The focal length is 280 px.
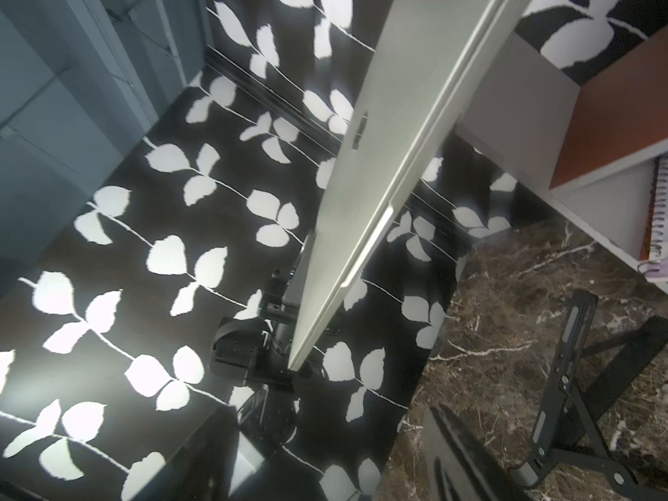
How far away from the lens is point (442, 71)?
91 mm

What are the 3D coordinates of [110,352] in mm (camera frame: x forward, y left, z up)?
(610, 502, -214)

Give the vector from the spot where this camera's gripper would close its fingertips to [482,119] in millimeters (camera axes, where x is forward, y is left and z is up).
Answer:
(192, -149, 174)

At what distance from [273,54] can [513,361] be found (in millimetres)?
826

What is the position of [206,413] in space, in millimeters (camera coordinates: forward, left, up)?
(635, 295, -354)

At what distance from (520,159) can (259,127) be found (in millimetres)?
707

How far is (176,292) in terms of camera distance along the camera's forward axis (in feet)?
2.202

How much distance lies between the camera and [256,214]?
0.761 meters

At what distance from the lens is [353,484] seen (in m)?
0.686

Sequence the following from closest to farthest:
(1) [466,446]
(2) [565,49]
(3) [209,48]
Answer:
(1) [466,446] → (2) [565,49] → (3) [209,48]

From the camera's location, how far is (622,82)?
0.282 meters

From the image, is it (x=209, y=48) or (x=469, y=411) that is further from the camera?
(x=209, y=48)

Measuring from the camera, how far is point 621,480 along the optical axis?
0.287 meters

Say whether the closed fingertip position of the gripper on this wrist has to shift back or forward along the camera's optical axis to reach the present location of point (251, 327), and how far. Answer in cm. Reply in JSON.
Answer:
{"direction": "forward", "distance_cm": 26.2}

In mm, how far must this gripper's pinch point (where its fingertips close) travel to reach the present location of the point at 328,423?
705

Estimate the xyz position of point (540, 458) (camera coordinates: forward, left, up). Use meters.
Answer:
(0.380, -0.280, -0.262)

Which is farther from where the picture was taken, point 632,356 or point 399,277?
point 399,277

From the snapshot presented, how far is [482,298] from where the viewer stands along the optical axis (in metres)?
0.688

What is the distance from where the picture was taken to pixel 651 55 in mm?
267

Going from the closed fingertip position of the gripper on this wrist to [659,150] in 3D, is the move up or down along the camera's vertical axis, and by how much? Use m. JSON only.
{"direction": "up", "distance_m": 0.122}

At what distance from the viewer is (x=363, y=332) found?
0.774 meters

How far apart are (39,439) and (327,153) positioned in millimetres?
911

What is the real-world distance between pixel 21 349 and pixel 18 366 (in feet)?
0.105

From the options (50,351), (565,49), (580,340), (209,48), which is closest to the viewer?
(580,340)

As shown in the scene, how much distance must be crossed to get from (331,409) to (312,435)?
0.236 ft

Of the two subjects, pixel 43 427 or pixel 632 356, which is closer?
pixel 632 356

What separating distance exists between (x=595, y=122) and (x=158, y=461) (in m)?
0.896
